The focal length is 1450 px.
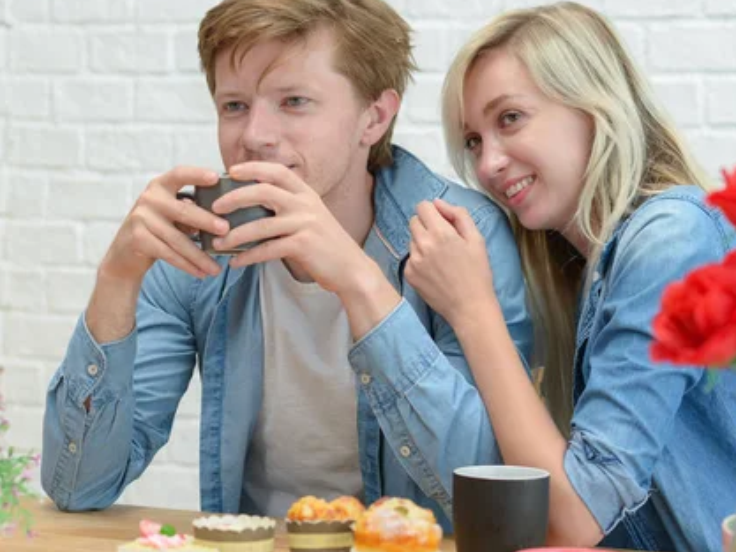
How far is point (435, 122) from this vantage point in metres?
2.55

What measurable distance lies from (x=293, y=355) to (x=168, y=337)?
0.16 metres

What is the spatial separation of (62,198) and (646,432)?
1.65m

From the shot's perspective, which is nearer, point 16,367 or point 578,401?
point 578,401

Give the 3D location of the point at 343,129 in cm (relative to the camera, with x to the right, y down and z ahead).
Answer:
(-3, -18, 175)

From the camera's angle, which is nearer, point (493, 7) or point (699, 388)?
point (699, 388)

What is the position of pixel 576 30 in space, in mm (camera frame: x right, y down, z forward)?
(238, -281, 1673)

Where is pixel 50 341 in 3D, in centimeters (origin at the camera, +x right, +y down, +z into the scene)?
(-62, 13, 281)

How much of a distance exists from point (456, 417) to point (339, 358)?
33 centimetres

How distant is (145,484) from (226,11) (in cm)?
130

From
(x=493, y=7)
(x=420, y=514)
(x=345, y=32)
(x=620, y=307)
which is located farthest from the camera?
(x=493, y=7)

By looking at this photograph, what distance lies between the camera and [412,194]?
1.81 metres

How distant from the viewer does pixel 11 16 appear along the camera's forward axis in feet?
9.29

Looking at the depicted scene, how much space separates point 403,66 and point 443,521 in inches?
23.1

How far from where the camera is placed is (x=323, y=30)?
173cm

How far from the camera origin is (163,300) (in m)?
1.80

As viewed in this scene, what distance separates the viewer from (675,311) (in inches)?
33.2

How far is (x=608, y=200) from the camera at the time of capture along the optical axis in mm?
1614

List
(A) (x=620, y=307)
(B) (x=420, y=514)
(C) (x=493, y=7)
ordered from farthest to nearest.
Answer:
1. (C) (x=493, y=7)
2. (A) (x=620, y=307)
3. (B) (x=420, y=514)

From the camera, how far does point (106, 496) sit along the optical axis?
1.64m

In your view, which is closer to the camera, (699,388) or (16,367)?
(699,388)

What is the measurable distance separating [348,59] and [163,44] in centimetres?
105

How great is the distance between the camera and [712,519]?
1.52m
